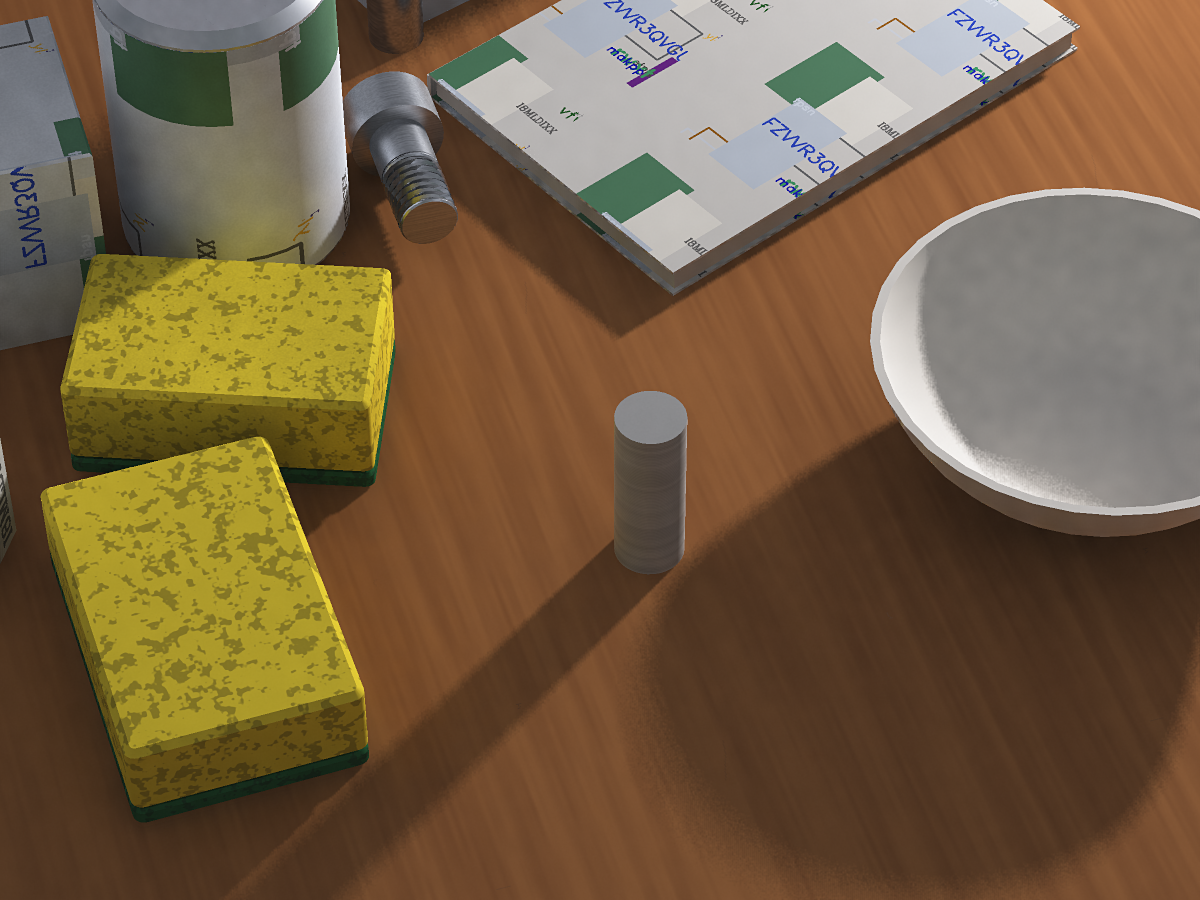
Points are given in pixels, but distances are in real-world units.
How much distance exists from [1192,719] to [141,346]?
1.089 ft

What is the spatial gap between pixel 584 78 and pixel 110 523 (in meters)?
0.258

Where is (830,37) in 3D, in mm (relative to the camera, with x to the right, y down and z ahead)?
(78, -140, 1262)

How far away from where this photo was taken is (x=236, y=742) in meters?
1.038

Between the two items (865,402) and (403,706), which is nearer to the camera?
(403,706)

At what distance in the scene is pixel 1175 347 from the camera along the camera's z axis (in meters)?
1.164

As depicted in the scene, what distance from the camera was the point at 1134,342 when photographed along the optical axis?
1.169m

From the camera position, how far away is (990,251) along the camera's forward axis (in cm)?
116.4

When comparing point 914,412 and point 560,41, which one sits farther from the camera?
point 560,41

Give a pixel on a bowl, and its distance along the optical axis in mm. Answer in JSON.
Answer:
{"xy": [1054, 357], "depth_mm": 1168}

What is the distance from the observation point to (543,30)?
4.150 feet

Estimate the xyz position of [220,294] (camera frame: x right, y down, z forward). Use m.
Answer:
(-0.116, -0.048, 1.142)

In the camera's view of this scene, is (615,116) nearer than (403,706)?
No

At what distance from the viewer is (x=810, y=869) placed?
104.0 centimetres

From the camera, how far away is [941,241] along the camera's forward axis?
115.2cm

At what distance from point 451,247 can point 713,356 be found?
0.097 m

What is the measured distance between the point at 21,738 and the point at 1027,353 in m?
0.335

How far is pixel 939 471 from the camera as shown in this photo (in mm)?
1141

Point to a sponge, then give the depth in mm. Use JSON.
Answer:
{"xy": [204, 629], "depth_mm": 1057}
